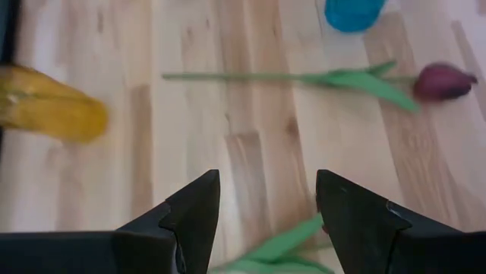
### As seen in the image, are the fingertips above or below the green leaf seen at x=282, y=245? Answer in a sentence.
In the image, the fingertips are above the green leaf seen at x=282, y=245.

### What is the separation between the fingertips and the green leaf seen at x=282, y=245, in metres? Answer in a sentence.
The straight-line distance between the gripper tips and the green leaf seen at x=282, y=245 is 0.164 m.

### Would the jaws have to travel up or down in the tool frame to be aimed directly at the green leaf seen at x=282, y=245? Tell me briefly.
Move the gripper down.

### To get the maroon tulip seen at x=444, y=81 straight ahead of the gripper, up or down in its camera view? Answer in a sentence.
In the camera picture, the jaws need to travel toward the maroon tulip seen at x=444, y=81 by going up.

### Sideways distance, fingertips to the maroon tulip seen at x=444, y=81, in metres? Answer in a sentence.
The lateral offset of the maroon tulip seen at x=444, y=81 from the gripper fingertips is 0.176 m to the right.

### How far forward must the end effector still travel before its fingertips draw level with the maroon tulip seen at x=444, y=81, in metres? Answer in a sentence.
For the fingertips to be even with the maroon tulip seen at x=444, y=81, the arm must advance 0.137 m.

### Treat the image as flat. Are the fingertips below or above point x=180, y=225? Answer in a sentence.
In the image, the fingertips are above point x=180, y=225.

